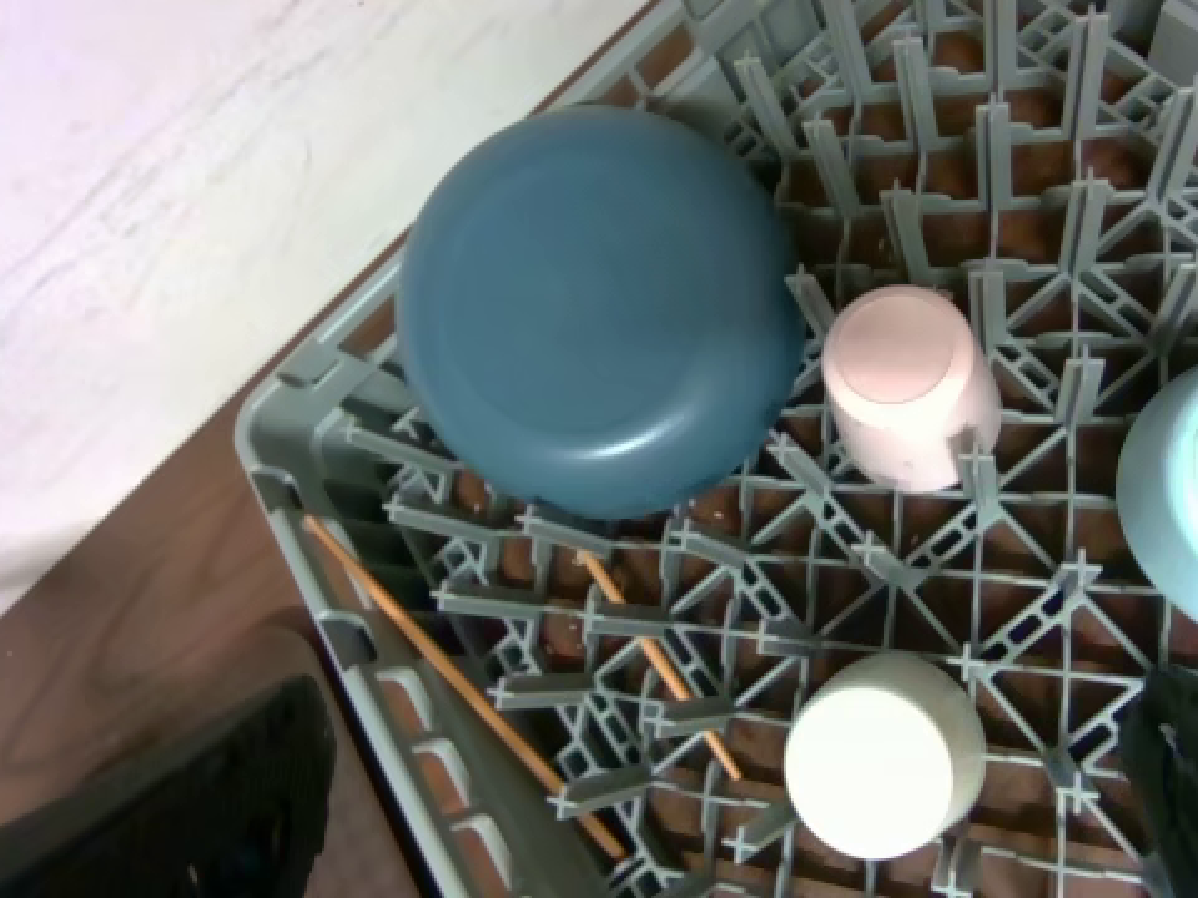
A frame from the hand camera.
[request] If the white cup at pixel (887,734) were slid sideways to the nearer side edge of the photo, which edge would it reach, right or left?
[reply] right
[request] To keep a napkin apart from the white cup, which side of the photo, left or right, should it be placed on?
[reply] left
